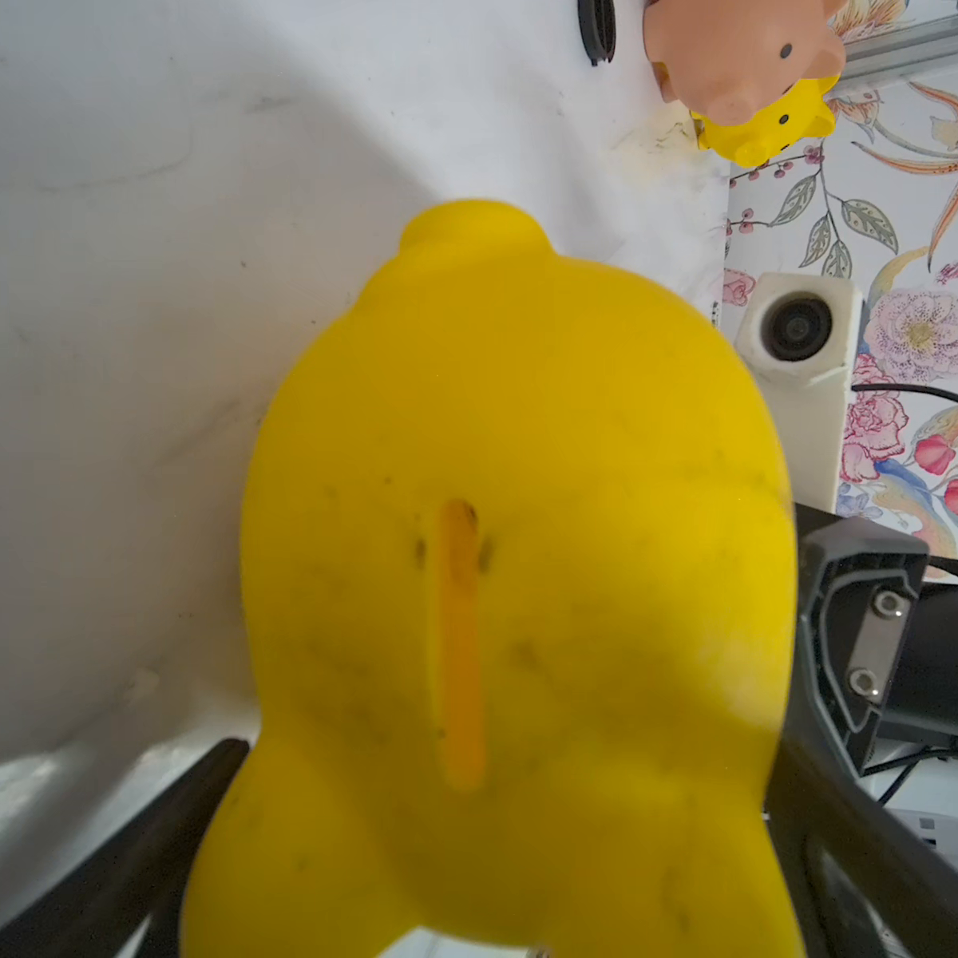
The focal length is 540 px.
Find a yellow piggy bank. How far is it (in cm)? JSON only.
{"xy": [799, 114], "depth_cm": 43.5}
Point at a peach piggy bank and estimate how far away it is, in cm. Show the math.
Pixel: (730, 51)
Endpoints: (653, 63), (844, 63)
Apparent size = 844 − 653 = 191 px
Real size ≈ 11.7 cm
Depth = focal length × real size / apparent size = 540 × 11.7 / 191 = 33.1 cm
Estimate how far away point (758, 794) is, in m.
0.071
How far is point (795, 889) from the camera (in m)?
0.087
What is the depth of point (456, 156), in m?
0.166
